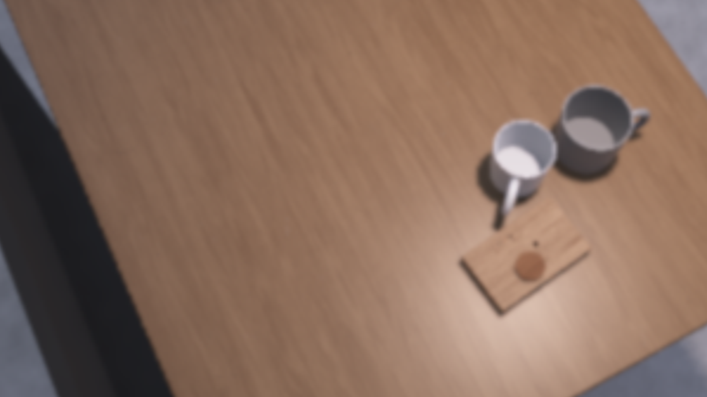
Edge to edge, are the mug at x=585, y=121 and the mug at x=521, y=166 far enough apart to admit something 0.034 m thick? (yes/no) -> no
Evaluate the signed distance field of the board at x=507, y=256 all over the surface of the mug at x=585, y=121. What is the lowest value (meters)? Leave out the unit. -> 0.051
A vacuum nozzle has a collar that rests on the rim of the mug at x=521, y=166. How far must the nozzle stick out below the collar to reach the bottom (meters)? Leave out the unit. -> 0.067
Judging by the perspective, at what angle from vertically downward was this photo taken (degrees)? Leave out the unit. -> 21
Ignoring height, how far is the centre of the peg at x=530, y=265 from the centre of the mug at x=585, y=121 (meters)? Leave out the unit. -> 0.185
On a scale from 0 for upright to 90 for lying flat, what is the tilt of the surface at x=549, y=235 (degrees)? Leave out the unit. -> 89
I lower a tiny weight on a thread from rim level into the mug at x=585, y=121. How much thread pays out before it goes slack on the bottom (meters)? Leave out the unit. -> 0.077
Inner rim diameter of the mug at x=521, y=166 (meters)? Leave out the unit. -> 0.071
